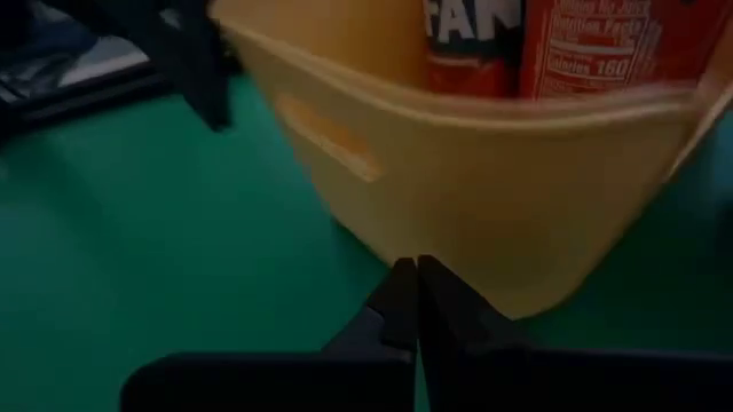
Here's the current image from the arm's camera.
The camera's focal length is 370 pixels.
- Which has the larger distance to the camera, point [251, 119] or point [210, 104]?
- point [251, 119]
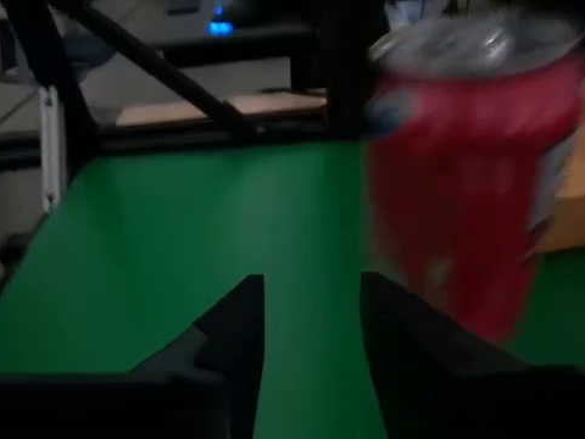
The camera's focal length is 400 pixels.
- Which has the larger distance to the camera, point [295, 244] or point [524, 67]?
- point [295, 244]
